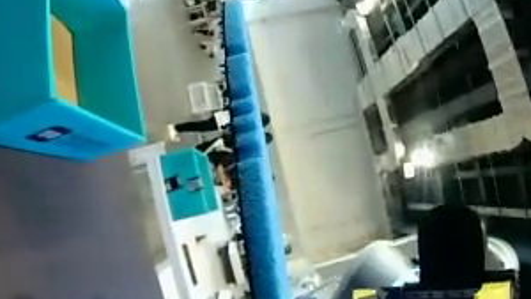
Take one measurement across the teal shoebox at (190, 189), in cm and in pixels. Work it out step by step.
Physical span ≈ 28.2 cm
Edge pixels: (183, 151), (196, 217)
Span in pixels = √((196 - 183)² + (217 - 151)²) = 67 px
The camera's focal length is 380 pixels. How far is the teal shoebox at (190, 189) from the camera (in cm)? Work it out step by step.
Depth = focal length · physical span / span in pixels = 380 · 28.2 / 67 = 159.9 cm
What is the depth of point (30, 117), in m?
0.342
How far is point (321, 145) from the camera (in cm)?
898.2
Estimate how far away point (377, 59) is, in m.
9.031
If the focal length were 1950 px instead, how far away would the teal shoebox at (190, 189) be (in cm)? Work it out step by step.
Depth = focal length · physical span / span in pixels = 1950 · 28.2 / 67 = 820.7 cm
